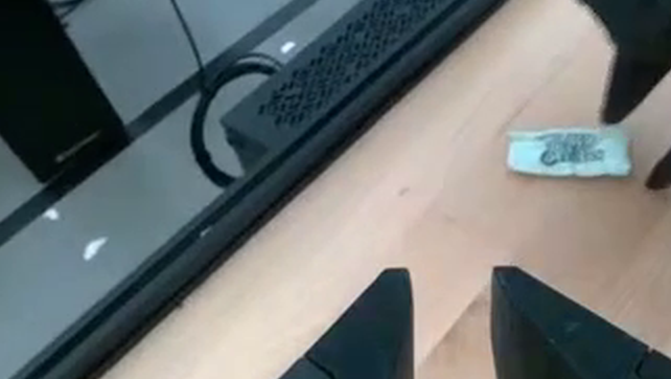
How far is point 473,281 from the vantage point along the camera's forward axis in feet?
1.008

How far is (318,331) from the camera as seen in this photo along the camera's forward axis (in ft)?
1.006

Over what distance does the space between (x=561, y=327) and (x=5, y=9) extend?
149.4cm

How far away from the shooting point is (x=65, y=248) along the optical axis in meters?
1.487

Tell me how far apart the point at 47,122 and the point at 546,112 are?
1.410 metres

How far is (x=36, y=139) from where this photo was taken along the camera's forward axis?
5.095 ft

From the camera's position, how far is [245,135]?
0.797 metres

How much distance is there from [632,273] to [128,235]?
131.7 cm

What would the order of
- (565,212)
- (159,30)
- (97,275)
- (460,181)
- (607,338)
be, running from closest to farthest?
(607,338) < (565,212) < (460,181) < (97,275) < (159,30)

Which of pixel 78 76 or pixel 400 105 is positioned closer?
pixel 400 105

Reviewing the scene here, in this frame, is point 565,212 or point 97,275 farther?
point 97,275

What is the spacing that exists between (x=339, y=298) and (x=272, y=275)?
0.037 meters

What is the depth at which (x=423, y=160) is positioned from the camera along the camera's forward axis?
14.15 inches

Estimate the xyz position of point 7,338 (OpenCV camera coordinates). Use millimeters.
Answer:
(-637, 288, 1368)

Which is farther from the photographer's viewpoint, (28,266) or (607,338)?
(28,266)

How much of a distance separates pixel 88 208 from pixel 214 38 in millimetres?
668

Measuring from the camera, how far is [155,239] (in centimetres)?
145.5

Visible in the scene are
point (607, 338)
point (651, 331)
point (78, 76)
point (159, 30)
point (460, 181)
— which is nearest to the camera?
point (607, 338)

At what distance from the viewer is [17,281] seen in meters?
1.457

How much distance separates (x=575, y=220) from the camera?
316mm

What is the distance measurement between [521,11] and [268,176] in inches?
7.83

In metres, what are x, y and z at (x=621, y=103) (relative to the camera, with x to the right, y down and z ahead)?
(0.145, -0.043, 0.332)

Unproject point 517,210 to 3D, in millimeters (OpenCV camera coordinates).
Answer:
(89, 10, 327)
